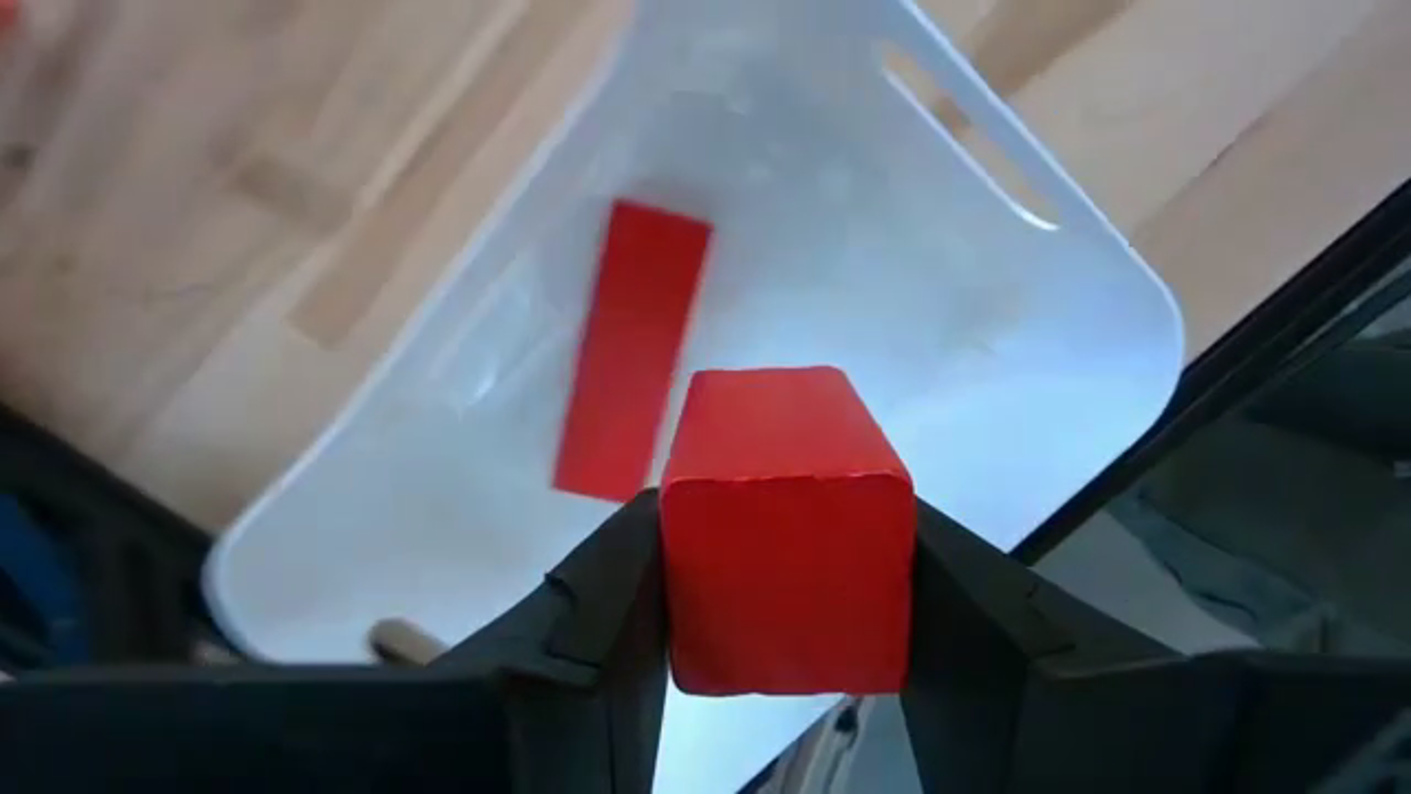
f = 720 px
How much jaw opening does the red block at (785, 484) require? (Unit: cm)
roughly 2.9 cm
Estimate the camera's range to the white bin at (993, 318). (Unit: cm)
23.2 cm.
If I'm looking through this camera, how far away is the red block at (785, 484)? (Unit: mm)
About 82 mm from the camera.
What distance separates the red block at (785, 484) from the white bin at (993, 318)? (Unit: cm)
I get 17.6 cm.
